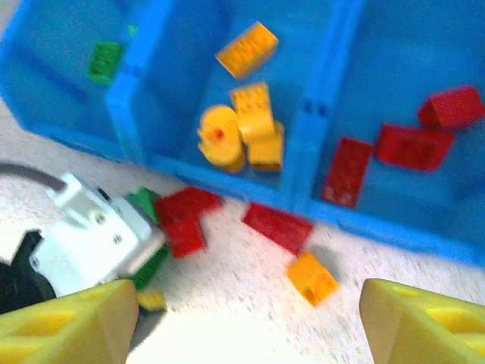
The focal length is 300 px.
After rotating the image 180 degrees, does the yellow brick seen at (250, 51) appear to the left of the red lego seen at (344, 183)?
No
To shrink the gap between the yellow brick seen at (250, 51) and the red lego seen at (344, 183), which way in the picture should the yellow brick seen at (250, 51) be slid, left or right?
Right
